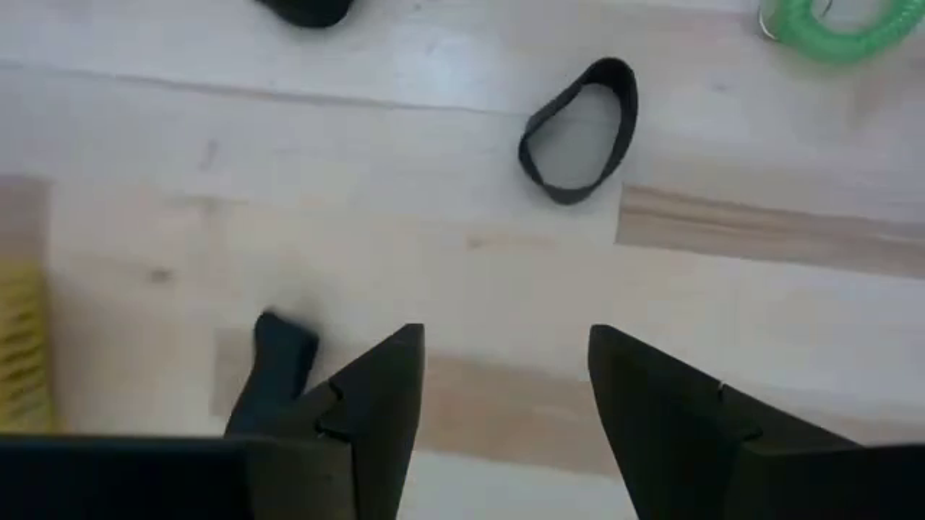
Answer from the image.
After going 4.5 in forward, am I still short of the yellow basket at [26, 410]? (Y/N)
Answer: N
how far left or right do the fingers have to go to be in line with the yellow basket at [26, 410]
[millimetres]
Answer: left by 180 mm
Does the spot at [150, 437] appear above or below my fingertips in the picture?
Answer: below
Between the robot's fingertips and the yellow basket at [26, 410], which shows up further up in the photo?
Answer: the robot's fingertips
